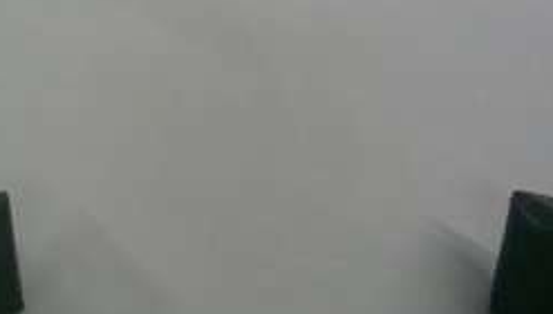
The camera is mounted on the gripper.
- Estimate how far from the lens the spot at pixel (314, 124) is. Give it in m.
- around 0.119 meters
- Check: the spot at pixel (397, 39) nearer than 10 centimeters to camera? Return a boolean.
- false
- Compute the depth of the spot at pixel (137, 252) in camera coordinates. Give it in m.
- around 0.098 meters
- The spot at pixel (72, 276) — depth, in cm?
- around 9.4 centimeters
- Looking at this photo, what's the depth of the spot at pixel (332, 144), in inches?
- around 4.6 inches
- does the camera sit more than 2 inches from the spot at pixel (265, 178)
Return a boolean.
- true
